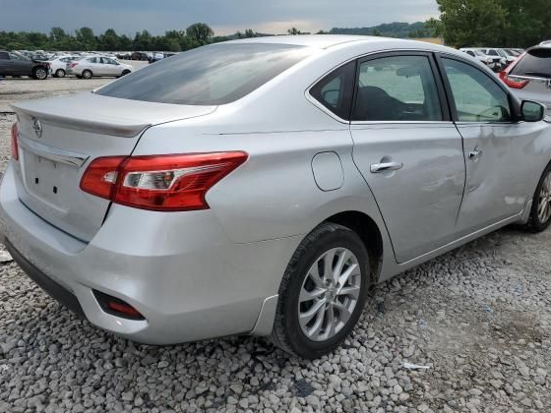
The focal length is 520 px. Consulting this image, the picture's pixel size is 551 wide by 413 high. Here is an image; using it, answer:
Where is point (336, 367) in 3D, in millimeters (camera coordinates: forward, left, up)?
(2677, -317, -829)

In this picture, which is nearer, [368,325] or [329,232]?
[329,232]

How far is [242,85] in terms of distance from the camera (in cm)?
249

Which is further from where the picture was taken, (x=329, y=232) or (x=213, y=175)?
(x=329, y=232)

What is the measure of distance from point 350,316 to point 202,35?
248 feet

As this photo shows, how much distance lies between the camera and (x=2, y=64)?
27.4 m

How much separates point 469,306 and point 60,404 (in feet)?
8.03

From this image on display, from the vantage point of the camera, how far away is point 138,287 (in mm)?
1995

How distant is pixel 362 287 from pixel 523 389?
0.91m

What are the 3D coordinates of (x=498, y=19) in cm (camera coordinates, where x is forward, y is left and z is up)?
(5534, -2386, 2007)

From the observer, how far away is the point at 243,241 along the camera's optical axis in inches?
83.8

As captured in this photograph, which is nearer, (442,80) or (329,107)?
(329,107)

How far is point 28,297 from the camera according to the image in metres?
3.31

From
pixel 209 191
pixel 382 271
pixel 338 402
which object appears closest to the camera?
pixel 209 191

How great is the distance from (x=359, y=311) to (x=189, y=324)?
1.11m

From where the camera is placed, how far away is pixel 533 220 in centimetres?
449

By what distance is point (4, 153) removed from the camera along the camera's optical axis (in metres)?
7.74

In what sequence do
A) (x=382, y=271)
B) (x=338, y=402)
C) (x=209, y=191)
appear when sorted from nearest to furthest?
1. (x=209, y=191)
2. (x=338, y=402)
3. (x=382, y=271)

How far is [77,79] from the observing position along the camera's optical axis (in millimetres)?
30681

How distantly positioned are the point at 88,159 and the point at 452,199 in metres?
2.17

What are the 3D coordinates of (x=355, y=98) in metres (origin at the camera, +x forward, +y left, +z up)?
(2.72, -0.42, 0.57)

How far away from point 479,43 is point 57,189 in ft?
203

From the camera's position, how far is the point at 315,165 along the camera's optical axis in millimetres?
2364
